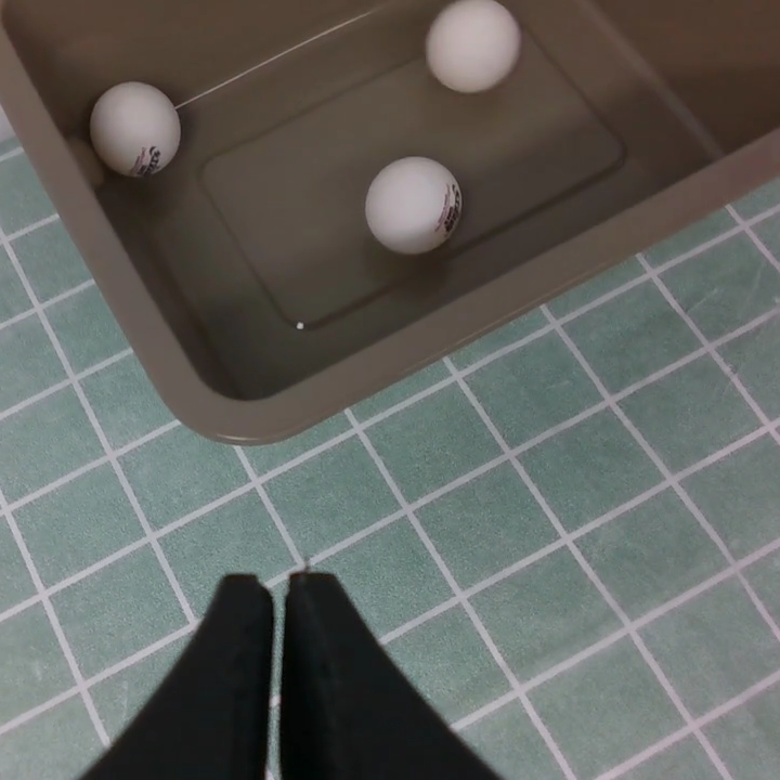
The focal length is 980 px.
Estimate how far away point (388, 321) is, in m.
0.42
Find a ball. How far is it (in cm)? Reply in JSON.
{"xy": [416, 193], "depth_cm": 39.6}
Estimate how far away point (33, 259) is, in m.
0.44
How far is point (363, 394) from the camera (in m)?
0.32
